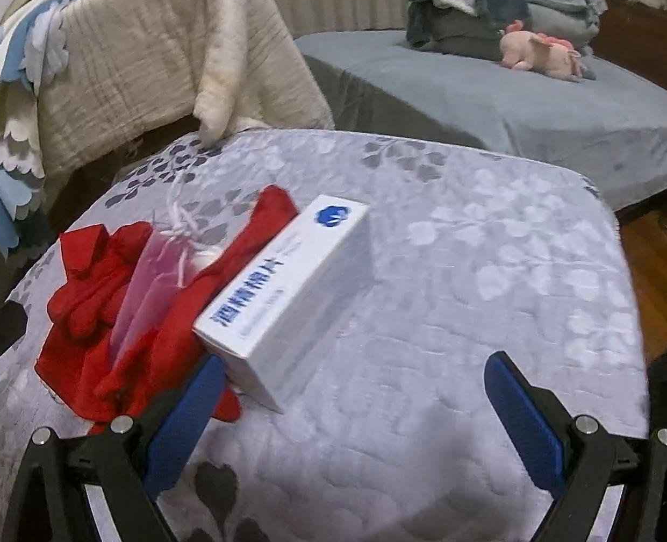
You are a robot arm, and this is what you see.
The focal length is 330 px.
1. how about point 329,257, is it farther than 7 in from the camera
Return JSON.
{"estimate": false}
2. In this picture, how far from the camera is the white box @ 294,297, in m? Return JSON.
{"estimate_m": 0.133}
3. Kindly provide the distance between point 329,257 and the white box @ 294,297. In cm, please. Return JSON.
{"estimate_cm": 2.8}
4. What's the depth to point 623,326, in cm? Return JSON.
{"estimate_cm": 14.4}
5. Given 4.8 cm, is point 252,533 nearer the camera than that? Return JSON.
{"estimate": false}
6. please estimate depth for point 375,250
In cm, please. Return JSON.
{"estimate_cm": 22.3}
